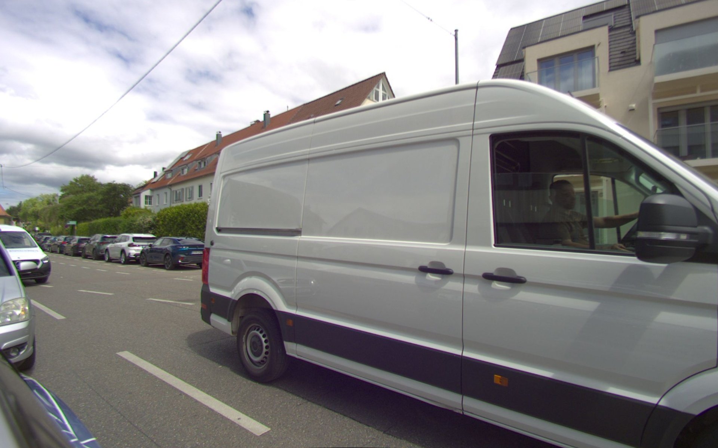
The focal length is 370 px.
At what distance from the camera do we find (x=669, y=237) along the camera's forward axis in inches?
68.4

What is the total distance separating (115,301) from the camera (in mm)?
8313

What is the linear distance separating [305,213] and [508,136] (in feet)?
5.87

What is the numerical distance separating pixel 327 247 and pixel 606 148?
6.61 feet

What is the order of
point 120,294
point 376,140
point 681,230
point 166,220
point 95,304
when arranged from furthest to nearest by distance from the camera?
point 166,220 → point 120,294 → point 95,304 → point 376,140 → point 681,230

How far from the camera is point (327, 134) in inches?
131

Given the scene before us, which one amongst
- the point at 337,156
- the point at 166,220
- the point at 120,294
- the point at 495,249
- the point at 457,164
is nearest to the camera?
the point at 495,249

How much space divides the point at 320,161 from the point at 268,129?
950 mm

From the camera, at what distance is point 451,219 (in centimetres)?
247

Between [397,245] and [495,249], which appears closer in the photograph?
[495,249]

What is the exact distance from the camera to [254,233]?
3794 millimetres

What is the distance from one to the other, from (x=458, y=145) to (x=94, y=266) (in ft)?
70.9

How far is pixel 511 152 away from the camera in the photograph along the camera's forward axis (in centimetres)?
375

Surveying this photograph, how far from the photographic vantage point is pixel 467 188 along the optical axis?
2.51 m

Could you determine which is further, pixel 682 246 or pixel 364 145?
pixel 364 145

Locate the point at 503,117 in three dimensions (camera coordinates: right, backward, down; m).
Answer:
(0.95, -2.36, -0.65)

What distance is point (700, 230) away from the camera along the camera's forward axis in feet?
5.65

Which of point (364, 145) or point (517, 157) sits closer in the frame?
point (364, 145)

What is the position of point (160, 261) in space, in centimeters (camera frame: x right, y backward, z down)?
(-879, -1703, 170)

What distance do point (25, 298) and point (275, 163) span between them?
120 inches

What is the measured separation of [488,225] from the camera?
224cm

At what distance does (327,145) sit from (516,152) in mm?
1917

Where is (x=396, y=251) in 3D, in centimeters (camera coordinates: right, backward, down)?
(31, -269, 20)
